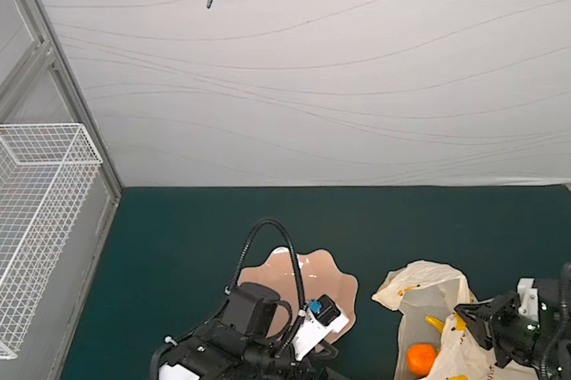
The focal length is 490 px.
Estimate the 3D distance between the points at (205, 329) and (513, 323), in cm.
42.2
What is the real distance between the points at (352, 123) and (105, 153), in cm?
59.0
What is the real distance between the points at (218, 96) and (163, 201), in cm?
32.5
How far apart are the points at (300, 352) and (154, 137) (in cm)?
71.1
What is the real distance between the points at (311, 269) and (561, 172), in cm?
70.6
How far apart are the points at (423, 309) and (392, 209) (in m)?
0.324
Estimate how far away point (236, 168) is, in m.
1.230
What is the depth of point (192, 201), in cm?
122.9
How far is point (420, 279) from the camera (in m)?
0.846
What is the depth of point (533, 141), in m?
1.177
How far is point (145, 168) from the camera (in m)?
1.228
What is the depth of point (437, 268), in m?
0.851
